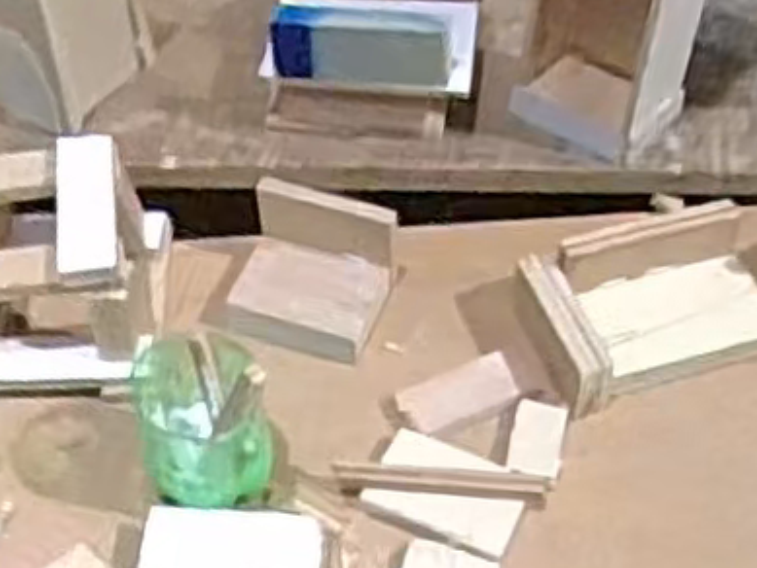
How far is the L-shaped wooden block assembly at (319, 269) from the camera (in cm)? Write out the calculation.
Endpoints: (335, 194), (293, 349)
Actual size ≈ 8.2 cm
Apparent size = √((335 − 293)² + (349 − 194)²) = 161 px
Focal length ≈ 1290 px
Distance from the camera = focal length × actual size ÷ apparent size = 1290 × 8.2 ÷ 161 = 65.7 cm
